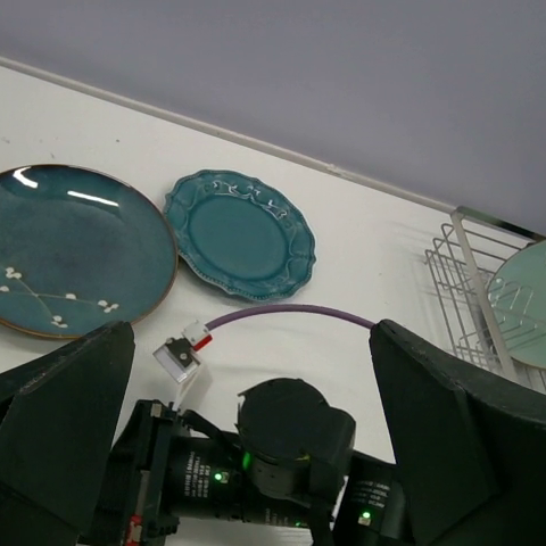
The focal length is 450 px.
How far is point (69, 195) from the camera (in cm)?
48.7
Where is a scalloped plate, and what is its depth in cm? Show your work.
Pixel: (245, 239)
Edge pixels: (183, 178), (296, 291)
Size in the image = √((296 - 183)² + (291 - 178)²) = 160 px
Physical size ≈ 20.1 cm
Depth = focal length × physical size / size in the image = 450 × 20.1 / 160 = 56.5 cm
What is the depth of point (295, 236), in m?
0.602
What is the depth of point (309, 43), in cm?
60.7
